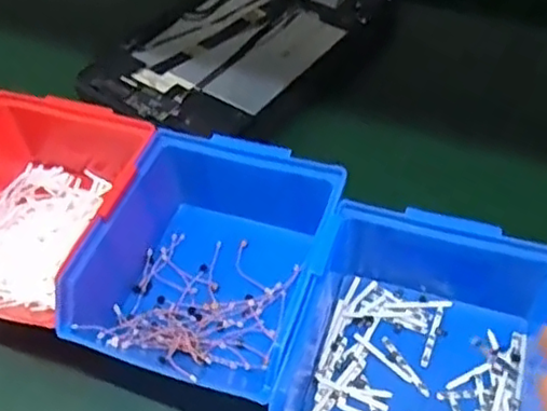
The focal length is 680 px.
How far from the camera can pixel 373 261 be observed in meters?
0.409

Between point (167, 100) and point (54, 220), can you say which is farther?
point (167, 100)

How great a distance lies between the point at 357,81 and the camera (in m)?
0.553

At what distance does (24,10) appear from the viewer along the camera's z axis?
4.587 ft

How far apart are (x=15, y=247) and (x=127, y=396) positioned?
0.120 m

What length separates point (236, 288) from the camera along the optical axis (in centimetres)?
41.1

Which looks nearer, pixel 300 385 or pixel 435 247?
pixel 300 385

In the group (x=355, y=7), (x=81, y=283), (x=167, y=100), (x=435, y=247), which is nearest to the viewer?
(x=81, y=283)

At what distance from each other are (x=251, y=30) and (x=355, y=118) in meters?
0.112

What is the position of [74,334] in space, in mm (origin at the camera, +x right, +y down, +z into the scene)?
(-104, 68, 353)

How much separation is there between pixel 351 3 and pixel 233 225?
9.96 inches

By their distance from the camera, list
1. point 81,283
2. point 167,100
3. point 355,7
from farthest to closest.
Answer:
point 355,7 → point 167,100 → point 81,283

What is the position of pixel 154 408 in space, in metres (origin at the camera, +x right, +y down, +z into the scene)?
(-0.063, 0.107, 0.357)

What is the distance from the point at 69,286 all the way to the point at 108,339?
34 mm

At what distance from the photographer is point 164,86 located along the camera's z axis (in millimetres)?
514

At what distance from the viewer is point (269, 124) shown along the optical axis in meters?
0.491

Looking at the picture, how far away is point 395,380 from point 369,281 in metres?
0.062

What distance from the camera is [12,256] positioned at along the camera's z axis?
1.333ft

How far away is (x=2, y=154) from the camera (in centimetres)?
44.6

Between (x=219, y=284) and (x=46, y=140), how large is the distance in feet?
0.578

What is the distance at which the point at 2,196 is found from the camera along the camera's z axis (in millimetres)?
455

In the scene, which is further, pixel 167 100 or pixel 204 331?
pixel 167 100

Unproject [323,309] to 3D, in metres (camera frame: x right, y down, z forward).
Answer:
(0.028, 0.060, 0.391)
